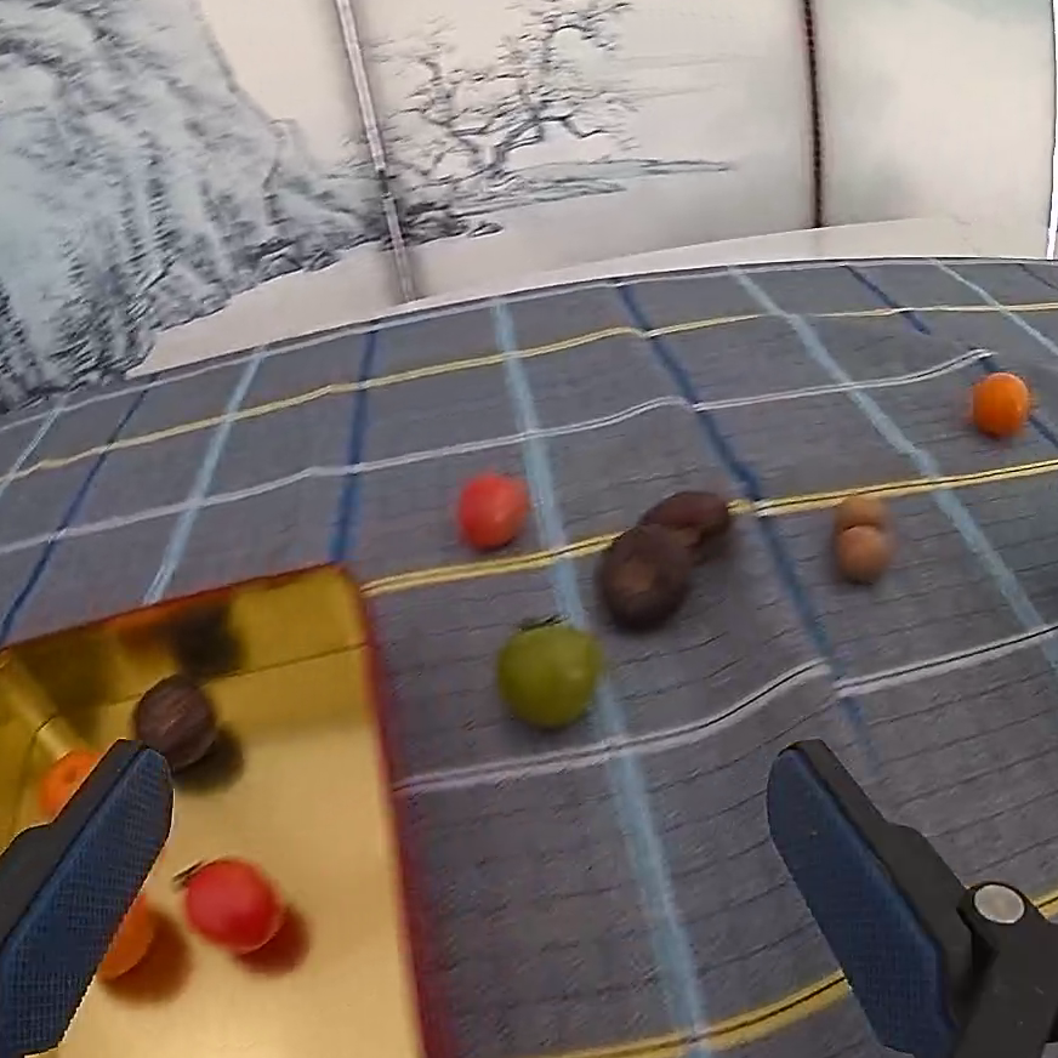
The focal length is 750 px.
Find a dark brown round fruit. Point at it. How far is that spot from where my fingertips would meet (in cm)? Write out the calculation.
Where the fingertips would meet: at (469, 730), depth ≈ 13.1 cm
Dark brown round fruit: at (647, 562), depth ≈ 28.8 cm
Forward = object depth - fingertip depth = 28.8 - 13.1 = 15.7 cm
Right of the fingertips ≈ 6.9 cm
Down from the fingertips ≈ -2.4 cm
Distance = √(forward² + right² + down²) = √(15.7² + 6.9² + (-2.4)²) = 17.3 cm
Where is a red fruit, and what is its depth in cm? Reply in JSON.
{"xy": [235, 908], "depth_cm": 19.9}
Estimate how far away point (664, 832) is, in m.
0.225
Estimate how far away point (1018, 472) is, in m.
0.324
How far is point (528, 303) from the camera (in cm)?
58.9
